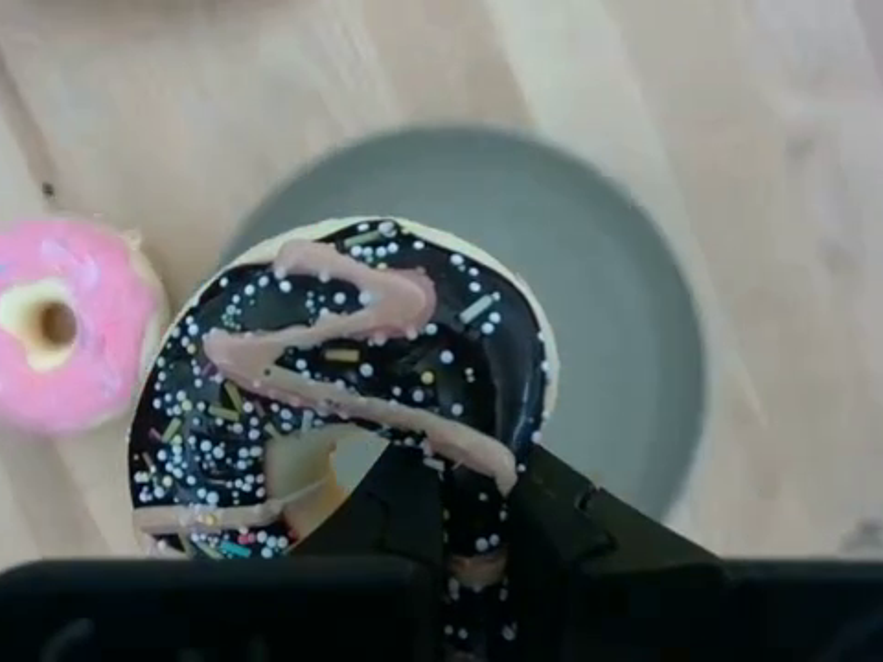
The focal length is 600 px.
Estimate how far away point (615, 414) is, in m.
0.251
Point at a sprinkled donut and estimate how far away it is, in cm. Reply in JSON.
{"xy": [365, 328], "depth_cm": 8.7}
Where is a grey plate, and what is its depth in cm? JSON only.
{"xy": [471, 181], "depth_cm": 24.2}
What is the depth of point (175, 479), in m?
0.098
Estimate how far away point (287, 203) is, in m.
0.242
